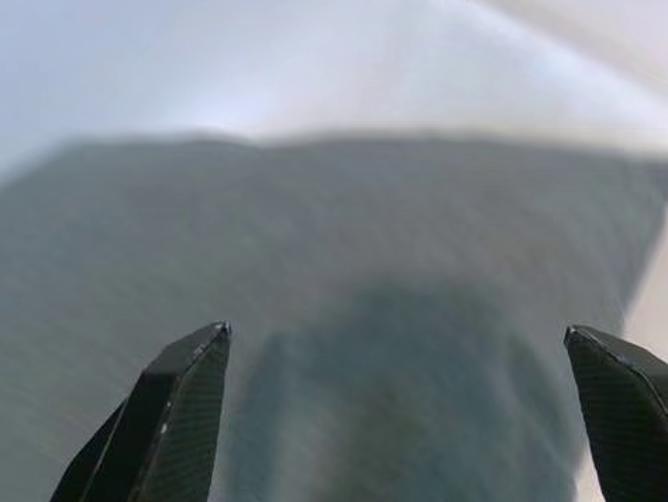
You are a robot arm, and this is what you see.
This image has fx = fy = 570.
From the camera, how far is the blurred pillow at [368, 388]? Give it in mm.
183 mm.

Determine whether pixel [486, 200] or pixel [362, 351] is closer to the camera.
Pixel [362, 351].

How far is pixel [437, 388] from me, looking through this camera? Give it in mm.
180 mm.

